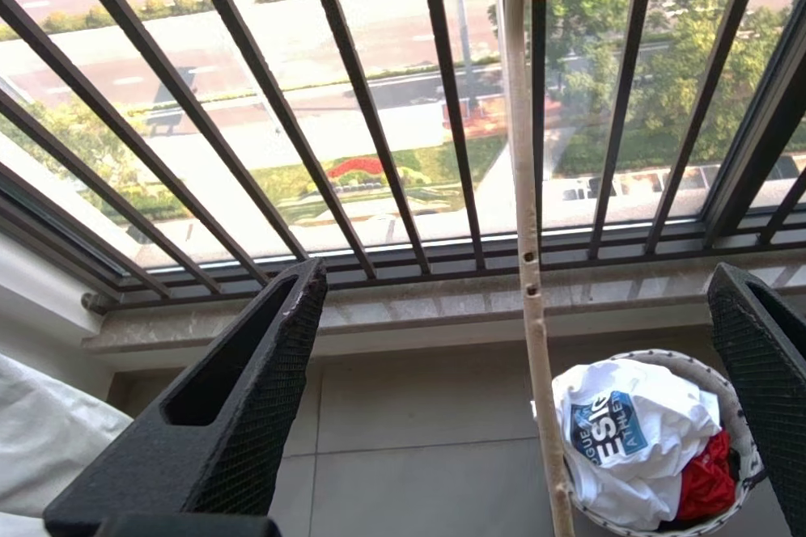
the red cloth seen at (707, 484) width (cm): 10
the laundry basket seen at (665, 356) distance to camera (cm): 106
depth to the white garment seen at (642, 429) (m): 0.92
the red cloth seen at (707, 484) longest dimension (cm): 15
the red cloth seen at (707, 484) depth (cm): 93
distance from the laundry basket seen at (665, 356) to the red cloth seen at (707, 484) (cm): 25
